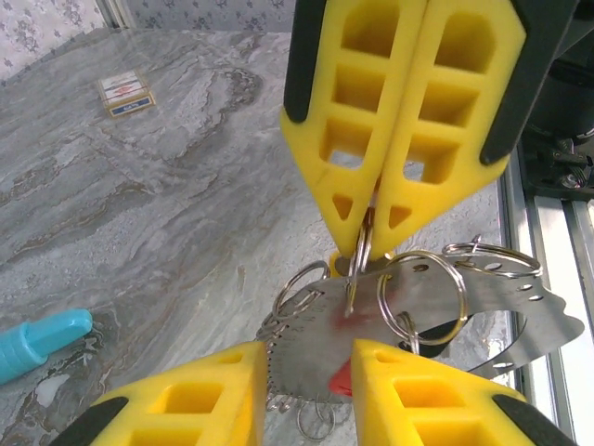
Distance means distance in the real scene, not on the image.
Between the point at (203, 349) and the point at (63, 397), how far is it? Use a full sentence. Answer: Going straight from the point at (63, 397) to the point at (203, 349) covers 0.096 m.
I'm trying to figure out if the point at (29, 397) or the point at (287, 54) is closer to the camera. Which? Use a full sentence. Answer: Weighing the point at (29, 397) against the point at (287, 54) for camera distance, the nearer is the point at (29, 397).
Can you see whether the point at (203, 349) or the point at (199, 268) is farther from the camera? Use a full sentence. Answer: Out of the point at (203, 349) and the point at (199, 268), the one further from the camera is the point at (199, 268).
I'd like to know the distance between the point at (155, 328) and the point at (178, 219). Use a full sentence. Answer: Between the point at (155, 328) and the point at (178, 219), the distance is 0.108 m.
